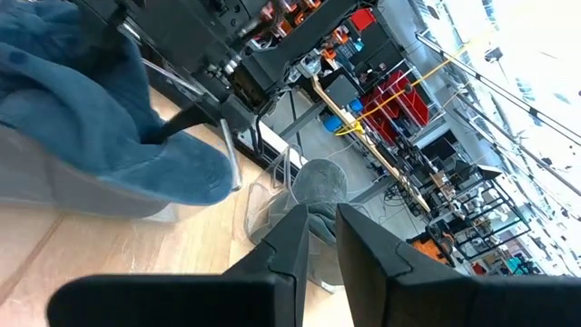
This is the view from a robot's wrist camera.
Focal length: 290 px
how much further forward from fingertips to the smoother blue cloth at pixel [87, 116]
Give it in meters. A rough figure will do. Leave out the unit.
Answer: 0.11
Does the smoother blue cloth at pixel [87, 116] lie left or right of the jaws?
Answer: left
